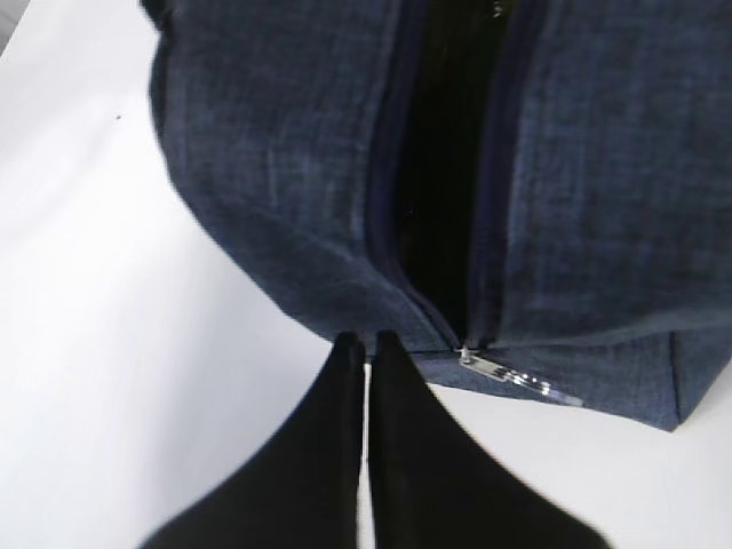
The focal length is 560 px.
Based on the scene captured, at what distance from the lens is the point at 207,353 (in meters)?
0.332

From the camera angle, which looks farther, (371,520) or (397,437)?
(371,520)

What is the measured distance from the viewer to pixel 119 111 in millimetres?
457

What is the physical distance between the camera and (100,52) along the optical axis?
503 mm

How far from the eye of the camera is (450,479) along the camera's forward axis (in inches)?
2.73

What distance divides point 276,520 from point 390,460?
1.9cm

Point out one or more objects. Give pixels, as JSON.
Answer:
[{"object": "lunch bag", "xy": [287, 172]}]

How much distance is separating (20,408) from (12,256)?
13.3 cm

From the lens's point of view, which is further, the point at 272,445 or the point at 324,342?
the point at 324,342

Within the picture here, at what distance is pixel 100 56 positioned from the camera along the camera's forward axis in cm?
50.1

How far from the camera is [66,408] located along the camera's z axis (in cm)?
36.8

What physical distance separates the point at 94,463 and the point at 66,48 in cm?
39.2

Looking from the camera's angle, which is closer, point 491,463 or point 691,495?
point 491,463

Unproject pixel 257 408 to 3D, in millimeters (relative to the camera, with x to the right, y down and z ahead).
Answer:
(-60, 84, 303)

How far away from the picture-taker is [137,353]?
35.7cm

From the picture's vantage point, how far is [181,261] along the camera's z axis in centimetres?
36.8

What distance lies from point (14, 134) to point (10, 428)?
279mm

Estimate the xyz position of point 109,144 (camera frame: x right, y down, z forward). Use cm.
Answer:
(-20.6, -8.6, 44.8)
